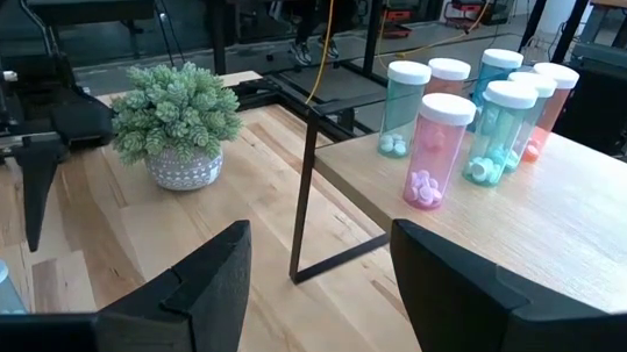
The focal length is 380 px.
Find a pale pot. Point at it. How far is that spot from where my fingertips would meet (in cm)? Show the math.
Where the fingertips would meet: pixel (328, 234), depth ~ 10.9 cm
Pale pot: pixel (185, 172), depth ~ 43.1 cm
Forward = object depth - fingertip depth = 43.1 - 10.9 = 32.2 cm
Right of the fingertips ~ -13.2 cm
Down from the fingertips ~ -1.6 cm
Total distance = sqrt(forward**2 + right**2 + down**2) = sqrt(32.2**2 + (-13.2)**2 + (-1.6)**2) = 34.8 cm
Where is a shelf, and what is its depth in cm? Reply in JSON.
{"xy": [563, 216], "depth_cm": 21.8}
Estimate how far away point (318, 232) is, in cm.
41.1
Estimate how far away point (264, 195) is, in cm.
46.2
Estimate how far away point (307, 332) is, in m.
0.31
